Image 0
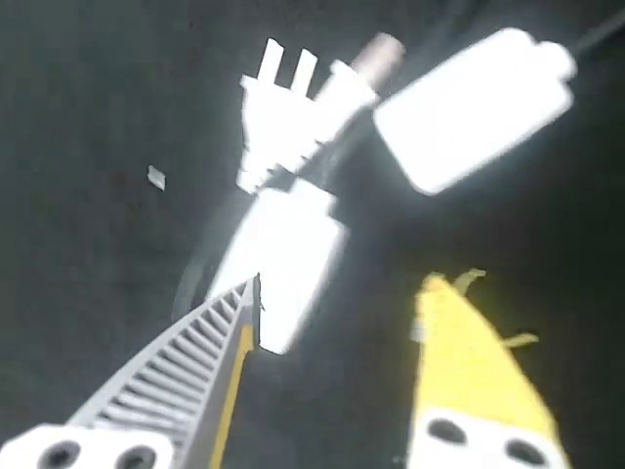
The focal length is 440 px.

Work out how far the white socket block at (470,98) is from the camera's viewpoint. 0.135 metres or so.
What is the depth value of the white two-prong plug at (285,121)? 0.164 metres, roughly.
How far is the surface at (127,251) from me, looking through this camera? Looks like 0.192 metres.
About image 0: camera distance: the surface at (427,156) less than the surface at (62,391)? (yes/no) Yes
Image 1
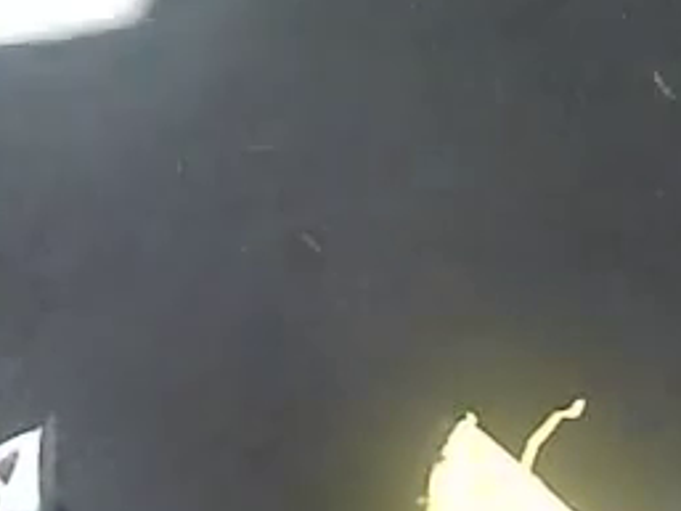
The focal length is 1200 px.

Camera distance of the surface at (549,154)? About 0.237 metres.
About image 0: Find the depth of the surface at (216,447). The camera is 0.087 metres from the surface at (216,447).
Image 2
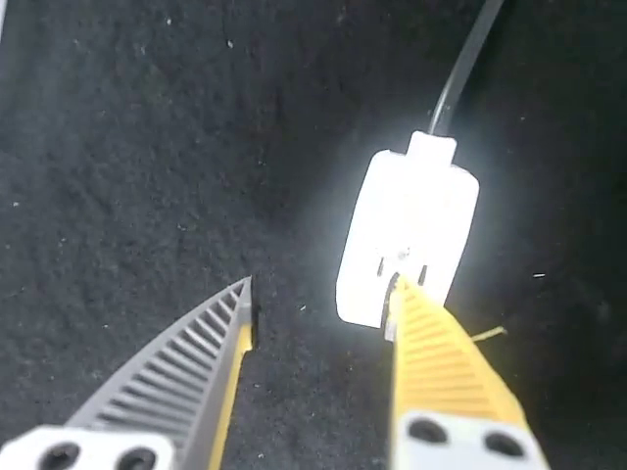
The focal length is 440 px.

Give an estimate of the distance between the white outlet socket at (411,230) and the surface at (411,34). Estimated: 0.054 metres.
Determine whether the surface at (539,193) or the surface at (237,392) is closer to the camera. That's the surface at (539,193).
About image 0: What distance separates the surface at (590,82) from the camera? Approximately 0.140 metres.
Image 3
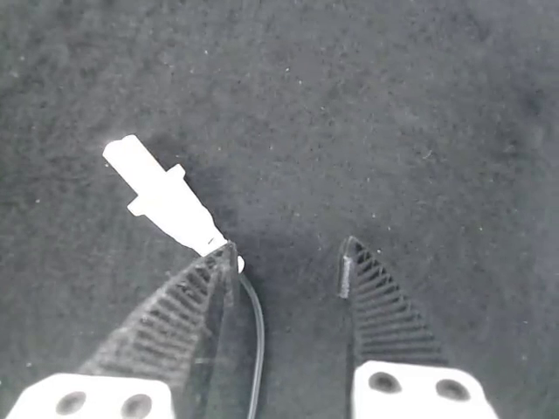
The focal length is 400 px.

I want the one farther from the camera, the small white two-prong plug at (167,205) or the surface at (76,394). It's the small white two-prong plug at (167,205).
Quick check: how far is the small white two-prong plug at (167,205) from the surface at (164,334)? 0.046 metres
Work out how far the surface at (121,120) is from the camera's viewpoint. 0.126 metres from the camera.
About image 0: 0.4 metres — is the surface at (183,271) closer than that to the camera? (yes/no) Yes
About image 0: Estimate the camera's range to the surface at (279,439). Depth: 0.171 metres.
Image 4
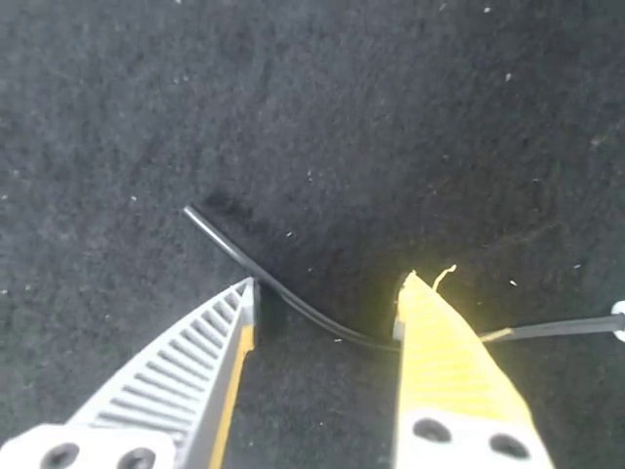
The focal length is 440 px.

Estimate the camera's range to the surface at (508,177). Maybe 0.123 metres.
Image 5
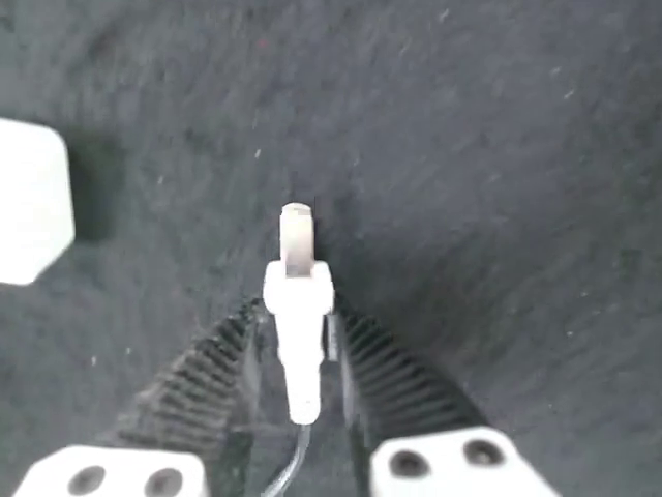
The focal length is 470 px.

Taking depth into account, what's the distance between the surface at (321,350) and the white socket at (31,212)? Straight line: 0.072 metres.
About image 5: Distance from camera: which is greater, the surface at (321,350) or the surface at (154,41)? The surface at (321,350), by depth.
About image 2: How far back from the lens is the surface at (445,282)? Its depth is about 0.127 metres.
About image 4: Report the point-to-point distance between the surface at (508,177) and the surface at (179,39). Around 0.094 metres, point to point.
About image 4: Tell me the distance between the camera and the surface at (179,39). 0.111 metres, roughly.
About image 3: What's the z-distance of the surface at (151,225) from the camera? It's roughly 0.128 metres from the lens.
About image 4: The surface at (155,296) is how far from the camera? Roughly 0.124 metres.
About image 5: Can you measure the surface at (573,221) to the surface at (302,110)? Just about 0.068 metres.
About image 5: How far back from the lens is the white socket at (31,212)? Depth: 0.097 metres.
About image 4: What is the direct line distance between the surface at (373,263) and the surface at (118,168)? Roughly 0.073 metres.
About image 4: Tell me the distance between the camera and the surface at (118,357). Around 0.128 metres.
